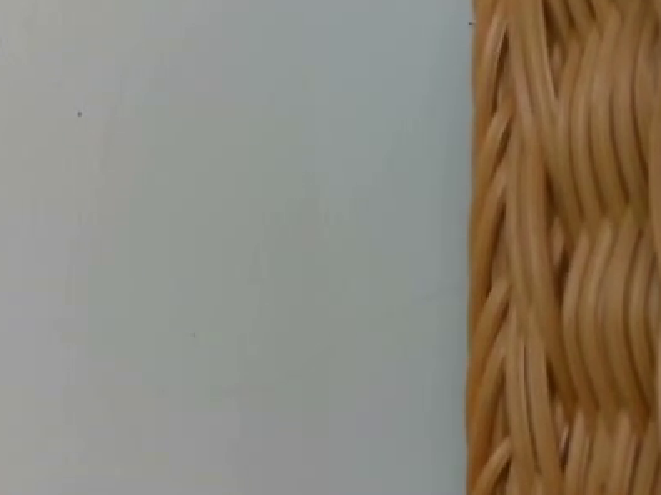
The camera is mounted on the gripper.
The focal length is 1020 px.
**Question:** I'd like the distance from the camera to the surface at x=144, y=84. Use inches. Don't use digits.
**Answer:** Eleven inches

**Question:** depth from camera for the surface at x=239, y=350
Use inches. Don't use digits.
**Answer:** Eleven inches

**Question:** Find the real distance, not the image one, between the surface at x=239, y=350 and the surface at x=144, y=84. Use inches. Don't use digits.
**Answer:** Three inches

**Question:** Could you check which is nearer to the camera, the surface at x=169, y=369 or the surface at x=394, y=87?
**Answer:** The surface at x=169, y=369

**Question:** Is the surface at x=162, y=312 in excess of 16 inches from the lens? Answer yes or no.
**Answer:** No

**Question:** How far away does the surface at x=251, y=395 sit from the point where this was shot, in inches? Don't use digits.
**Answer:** Eleven inches

